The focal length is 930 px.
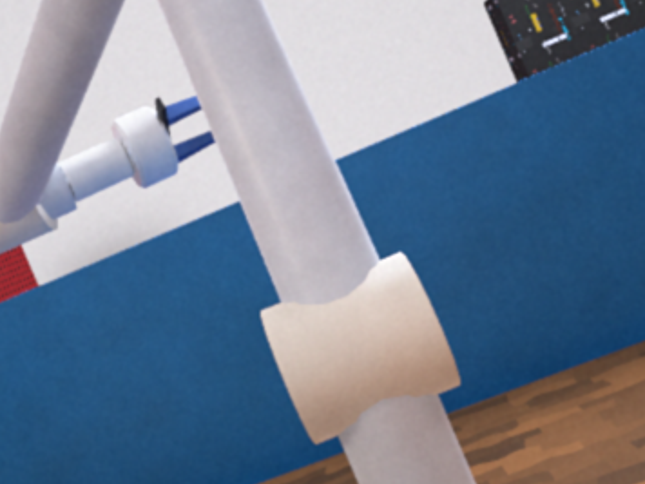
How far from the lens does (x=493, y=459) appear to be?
717 millimetres

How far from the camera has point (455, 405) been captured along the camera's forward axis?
889 millimetres

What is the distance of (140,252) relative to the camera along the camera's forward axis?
88.8cm

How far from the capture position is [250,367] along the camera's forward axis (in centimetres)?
89.5

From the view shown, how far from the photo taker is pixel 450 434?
52.5 cm

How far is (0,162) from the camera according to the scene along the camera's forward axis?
0.855 meters

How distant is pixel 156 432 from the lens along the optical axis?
0.908 meters

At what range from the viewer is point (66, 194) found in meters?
0.956

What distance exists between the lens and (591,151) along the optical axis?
85.5cm
